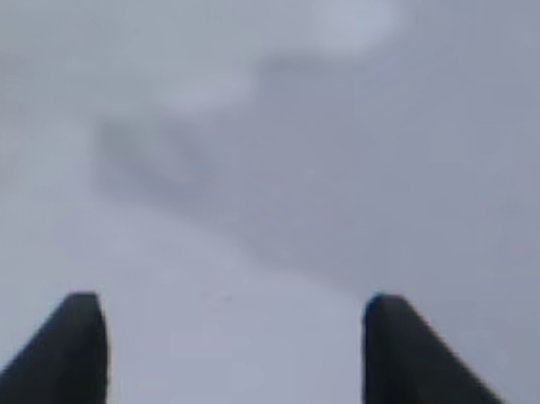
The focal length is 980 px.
The actual distance between point 211,397 and point 205,33 is close to 3.6 inches.
The camera is separated from point 71,395 by 3.9 inches.
The depth of point 393,54 is 9.0 inches.
From the lens, point 211,397 is about 10.1 inches away.
The distance from point 10,23 to point 182,255 is 2.9 inches.
From the viewpoint of this photo, point 10,23 is 9.5 inches away.
